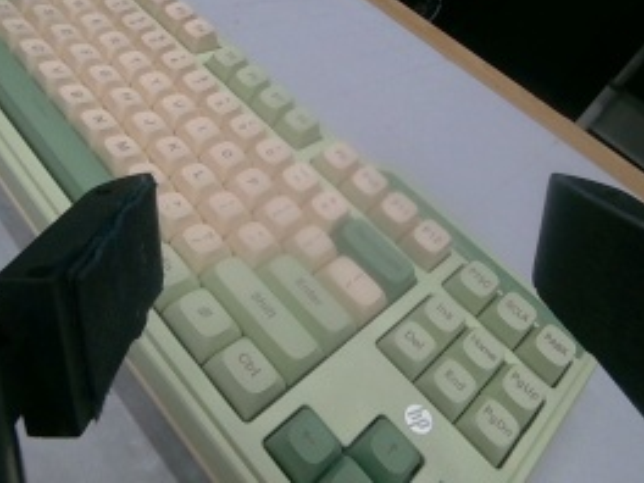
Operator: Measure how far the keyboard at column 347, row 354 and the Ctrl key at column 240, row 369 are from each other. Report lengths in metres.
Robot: 0.042
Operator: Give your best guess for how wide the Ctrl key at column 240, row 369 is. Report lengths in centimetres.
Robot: 1.7
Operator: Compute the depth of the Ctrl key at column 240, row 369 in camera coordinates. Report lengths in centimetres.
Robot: 16.9
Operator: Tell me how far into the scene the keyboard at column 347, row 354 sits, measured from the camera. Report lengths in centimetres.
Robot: 19.1
